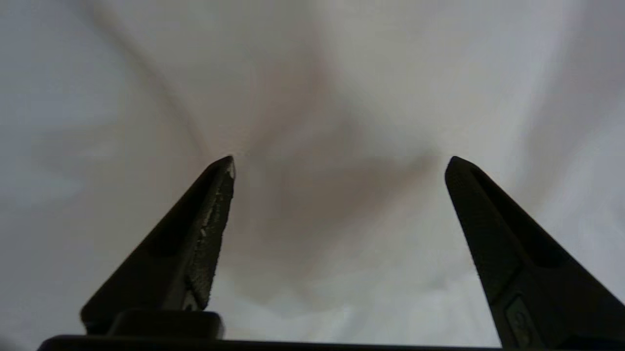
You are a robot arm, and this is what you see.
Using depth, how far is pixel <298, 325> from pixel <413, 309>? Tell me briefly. That's roughly 82 millimeters.
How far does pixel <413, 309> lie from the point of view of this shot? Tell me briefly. Close to 210 millimeters.
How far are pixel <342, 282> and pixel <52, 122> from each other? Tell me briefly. Straight line: 166 millimeters.
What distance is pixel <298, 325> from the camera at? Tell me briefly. Looks like 178 millimeters.
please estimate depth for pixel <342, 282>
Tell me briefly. About 190 millimeters from the camera.
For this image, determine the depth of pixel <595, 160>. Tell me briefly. About 194 millimeters from the camera.
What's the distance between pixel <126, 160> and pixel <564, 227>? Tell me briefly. Around 255 millimeters, point to point.
